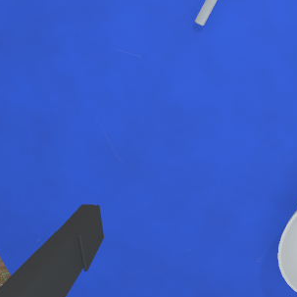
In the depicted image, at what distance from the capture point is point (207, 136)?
370 millimetres

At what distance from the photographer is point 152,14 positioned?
34.4 cm

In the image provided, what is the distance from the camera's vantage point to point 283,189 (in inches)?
14.73

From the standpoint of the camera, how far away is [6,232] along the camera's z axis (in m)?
0.445

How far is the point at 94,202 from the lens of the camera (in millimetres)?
411
